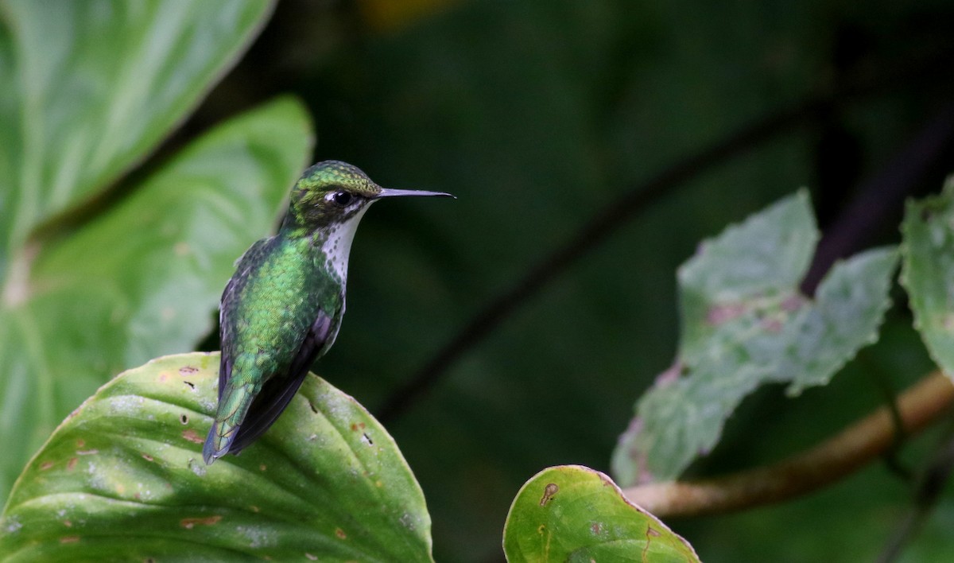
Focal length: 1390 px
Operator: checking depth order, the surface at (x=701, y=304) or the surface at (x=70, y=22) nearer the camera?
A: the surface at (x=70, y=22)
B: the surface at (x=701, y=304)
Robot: B: the surface at (x=701, y=304)
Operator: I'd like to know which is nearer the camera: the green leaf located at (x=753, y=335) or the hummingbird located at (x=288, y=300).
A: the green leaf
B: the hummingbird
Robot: B: the hummingbird
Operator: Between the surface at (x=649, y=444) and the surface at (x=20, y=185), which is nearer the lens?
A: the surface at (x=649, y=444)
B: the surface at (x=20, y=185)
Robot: A: the surface at (x=649, y=444)
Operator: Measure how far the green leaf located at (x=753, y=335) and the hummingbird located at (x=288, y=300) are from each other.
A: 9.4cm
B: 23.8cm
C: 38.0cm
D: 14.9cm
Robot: D: 14.9cm
